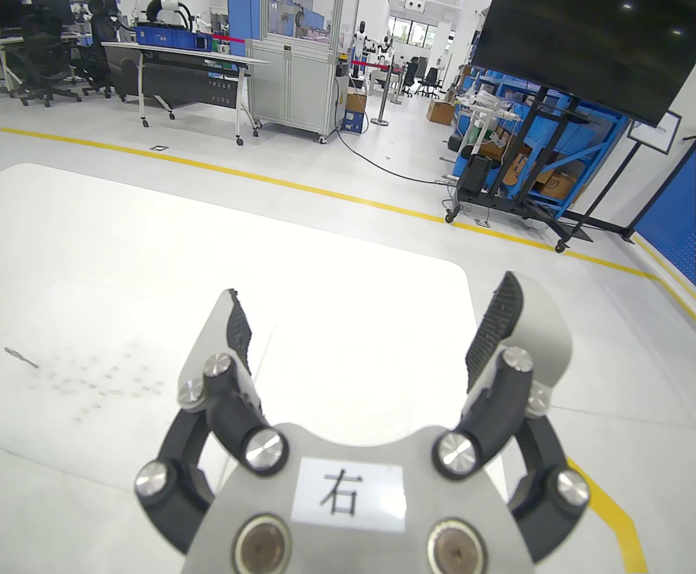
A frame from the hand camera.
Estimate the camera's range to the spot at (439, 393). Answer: 31.3 cm
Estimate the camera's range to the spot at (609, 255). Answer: 215.5 cm
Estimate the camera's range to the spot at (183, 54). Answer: 225.6 cm
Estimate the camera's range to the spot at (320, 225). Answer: 187.9 cm
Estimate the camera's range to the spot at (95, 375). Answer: 25.7 cm
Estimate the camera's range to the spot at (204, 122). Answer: 315.9 cm
